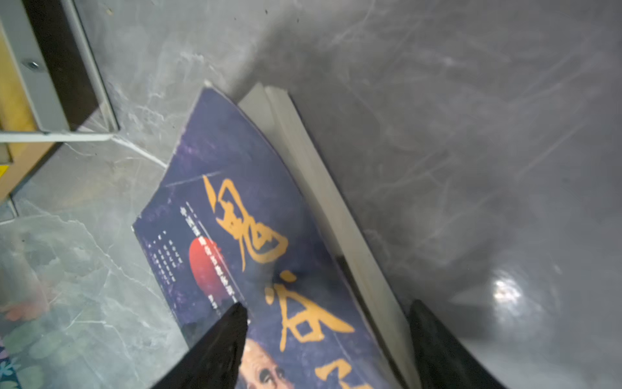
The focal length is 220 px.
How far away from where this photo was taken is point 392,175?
0.300 feet

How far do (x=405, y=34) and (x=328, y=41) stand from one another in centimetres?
3.1

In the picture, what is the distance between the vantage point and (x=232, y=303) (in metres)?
0.116

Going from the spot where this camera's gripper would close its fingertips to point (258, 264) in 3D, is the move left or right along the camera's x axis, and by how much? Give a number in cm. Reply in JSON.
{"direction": "left", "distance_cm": 2.9}

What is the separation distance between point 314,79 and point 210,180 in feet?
0.214

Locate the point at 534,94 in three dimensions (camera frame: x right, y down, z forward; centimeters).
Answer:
(6.7, -2.8, 7.0)

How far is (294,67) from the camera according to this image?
10.1 cm

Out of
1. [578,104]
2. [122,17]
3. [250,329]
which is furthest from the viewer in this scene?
[122,17]

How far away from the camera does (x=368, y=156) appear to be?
9.4 centimetres

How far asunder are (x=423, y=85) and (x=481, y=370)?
8.4cm

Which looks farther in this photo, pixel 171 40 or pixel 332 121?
pixel 171 40

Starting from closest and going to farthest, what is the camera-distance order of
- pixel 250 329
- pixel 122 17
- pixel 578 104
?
pixel 578 104
pixel 250 329
pixel 122 17

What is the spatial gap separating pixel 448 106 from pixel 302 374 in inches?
4.90

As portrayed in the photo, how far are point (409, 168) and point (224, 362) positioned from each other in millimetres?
99

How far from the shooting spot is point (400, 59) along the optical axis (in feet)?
0.273

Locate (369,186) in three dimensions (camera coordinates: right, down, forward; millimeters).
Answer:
(20, 0, 96)

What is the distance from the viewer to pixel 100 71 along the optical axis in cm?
16.0

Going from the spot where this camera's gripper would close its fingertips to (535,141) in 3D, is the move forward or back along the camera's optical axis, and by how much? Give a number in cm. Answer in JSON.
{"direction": "back", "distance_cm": 2.2}

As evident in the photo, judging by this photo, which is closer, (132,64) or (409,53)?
(409,53)

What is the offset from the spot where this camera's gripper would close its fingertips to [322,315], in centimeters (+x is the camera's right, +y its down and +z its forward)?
(0.0, -0.2, -0.6)

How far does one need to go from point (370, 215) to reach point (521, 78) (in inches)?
2.68

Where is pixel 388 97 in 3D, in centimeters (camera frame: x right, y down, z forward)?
(2.5, -3.4, 8.7)

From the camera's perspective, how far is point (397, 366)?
72 millimetres

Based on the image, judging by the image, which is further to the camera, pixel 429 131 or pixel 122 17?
pixel 122 17

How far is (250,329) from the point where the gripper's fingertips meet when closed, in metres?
0.046

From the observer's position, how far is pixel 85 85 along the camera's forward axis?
167mm

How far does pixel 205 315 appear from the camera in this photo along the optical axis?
0.131 meters
